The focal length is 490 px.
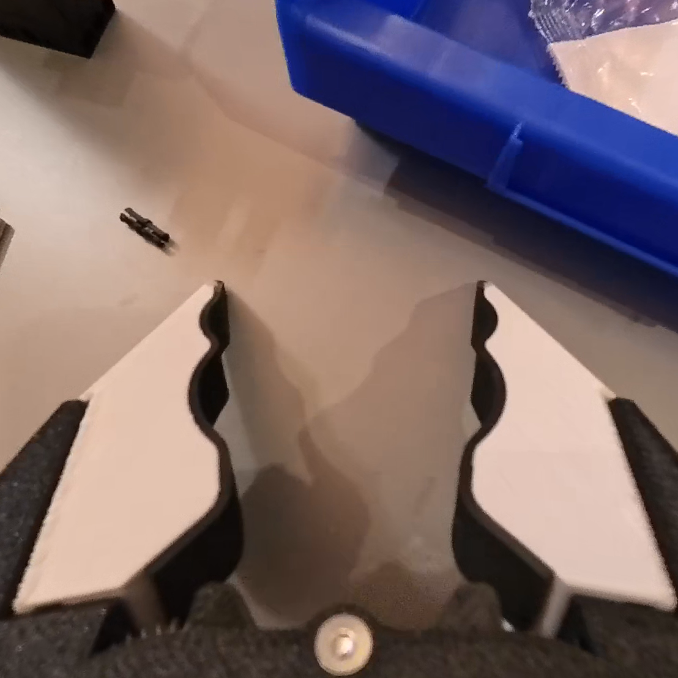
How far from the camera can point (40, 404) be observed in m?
0.147

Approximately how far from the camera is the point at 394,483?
139mm

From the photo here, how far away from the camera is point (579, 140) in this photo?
10.7cm

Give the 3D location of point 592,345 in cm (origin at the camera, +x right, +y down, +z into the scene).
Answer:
(7.8, 0.2, 14.7)

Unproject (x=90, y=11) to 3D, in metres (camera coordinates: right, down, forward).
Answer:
(-0.084, -0.112, 0.170)

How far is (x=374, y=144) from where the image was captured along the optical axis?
0.166 m

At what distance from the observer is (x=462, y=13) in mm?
173

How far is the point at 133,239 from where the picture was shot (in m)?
0.159

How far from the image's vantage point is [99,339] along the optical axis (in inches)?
5.97

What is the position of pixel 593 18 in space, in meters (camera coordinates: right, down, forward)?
(0.090, -0.113, 0.168)

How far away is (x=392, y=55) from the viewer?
0.371ft

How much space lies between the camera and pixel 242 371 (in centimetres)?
14.8

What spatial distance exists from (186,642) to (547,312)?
13.3 centimetres
